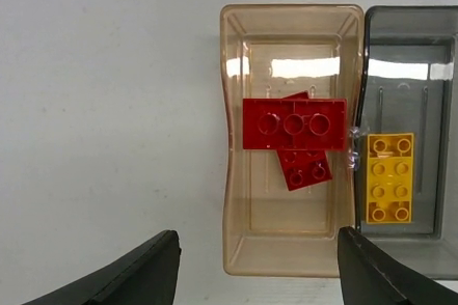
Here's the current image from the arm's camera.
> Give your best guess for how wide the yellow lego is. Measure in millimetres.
32
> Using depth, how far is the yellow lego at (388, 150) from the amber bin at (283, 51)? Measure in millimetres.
102
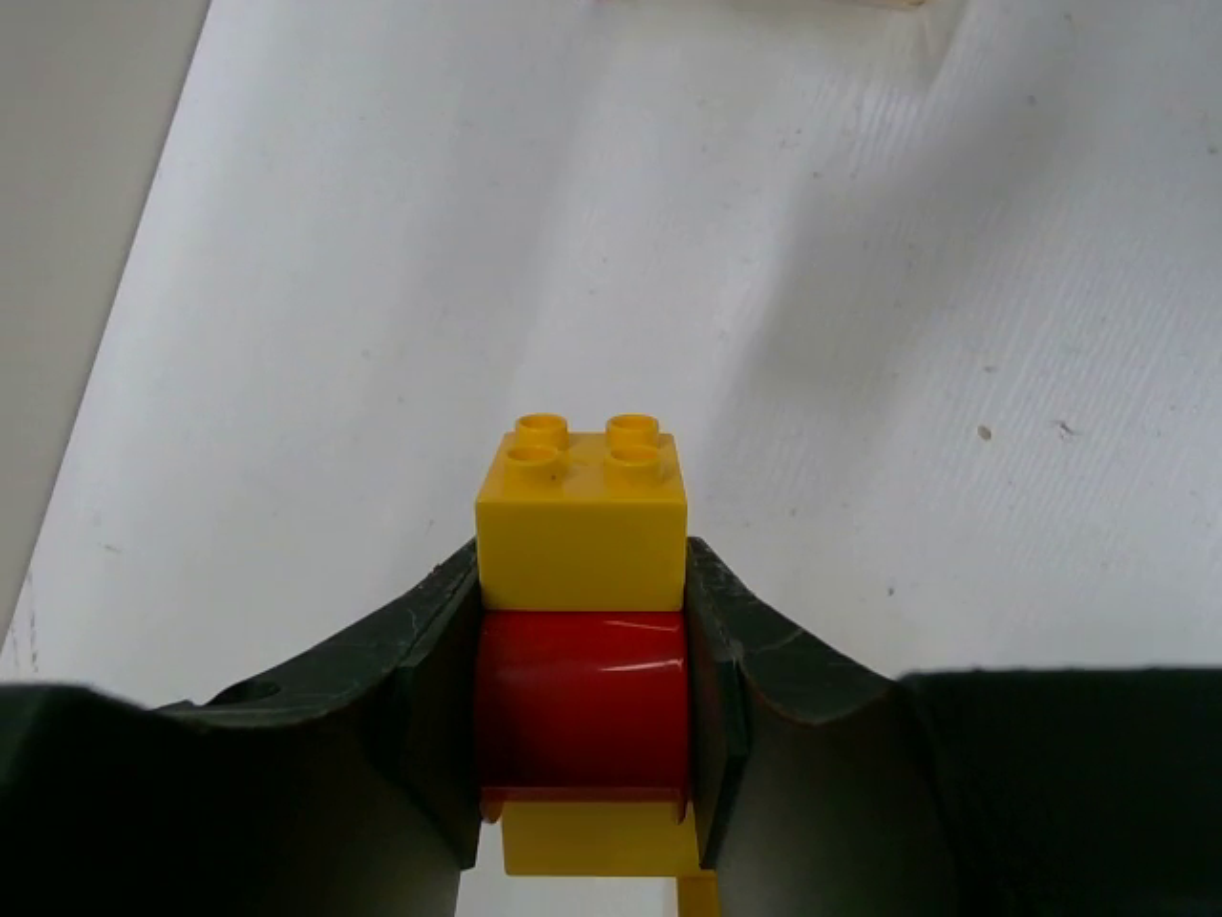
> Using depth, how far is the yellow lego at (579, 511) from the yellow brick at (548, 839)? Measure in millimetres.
57
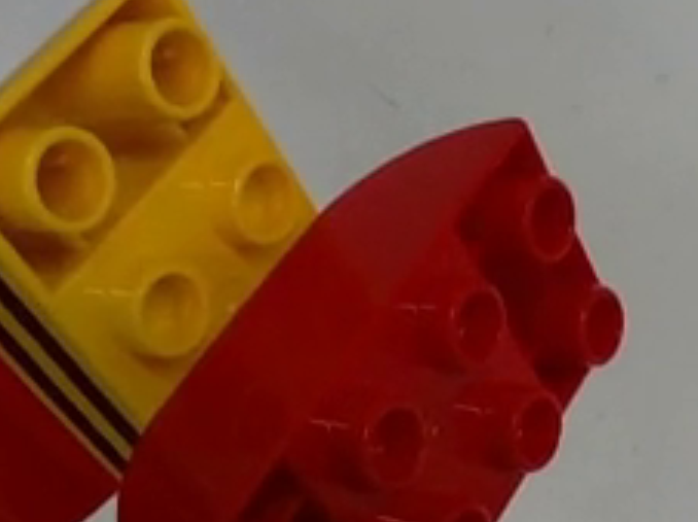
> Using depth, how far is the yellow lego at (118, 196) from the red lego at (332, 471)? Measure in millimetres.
34
